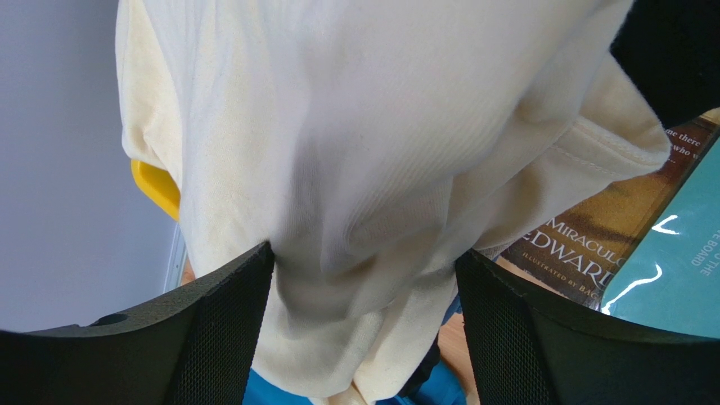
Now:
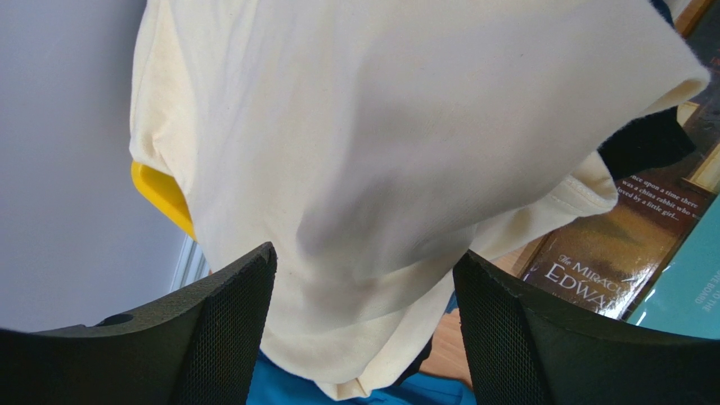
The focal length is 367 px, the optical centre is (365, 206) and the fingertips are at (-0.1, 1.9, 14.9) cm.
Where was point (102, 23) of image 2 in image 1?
out of view
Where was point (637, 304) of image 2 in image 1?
[620, 265]
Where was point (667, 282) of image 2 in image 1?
[660, 240]
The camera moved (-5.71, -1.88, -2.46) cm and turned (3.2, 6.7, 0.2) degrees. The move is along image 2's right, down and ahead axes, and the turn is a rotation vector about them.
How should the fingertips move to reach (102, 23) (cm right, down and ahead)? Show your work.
In image 1: out of view, so can't triangulate
Depth by eye ≈ 24.1 cm
Right of the camera ≈ -17.5 cm
Down from the camera ≈ -12.2 cm
From the fingertips = (right, down, depth) − fingertips = (-17.5, -12.2, 24.1) − (-0.1, 1.9, 14.9) = (-17.4, -14.1, 9.2) cm
If I closed now, would that point be between the fingertips? no
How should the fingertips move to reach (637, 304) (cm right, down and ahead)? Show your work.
In image 1: (620, 265)
Lens distortion: small
With the camera's turn undone = (620, 265) rotated by (-3.2, -6.7, -0.2) degrees = (563, 281)
Parallax in x = 563 − 637 = -74 px
Pixels from centre = 563 − 365 = 198 px
Depth = (focal length × move right − pixels from centre × move ahead) ÷ parallax = (367 × (-5.71) − 198 × (-2.46)) ÷ (-74) = (-2095.57 − (-487.08)) ÷ (-74) = -1608.49 ÷ (-74) = 21.7 cm
Right of the camera ≈ 16.3 cm
Down from the camera ≈ 5.9 cm
From the fingertips = (right, down, depth) − fingertips = (16.3, 5.9, 21.7) − (-0.1, 1.9, 14.9) = (16.4, 4.0, 6.8) cm
If I closed now, would that point be between the fingertips? no
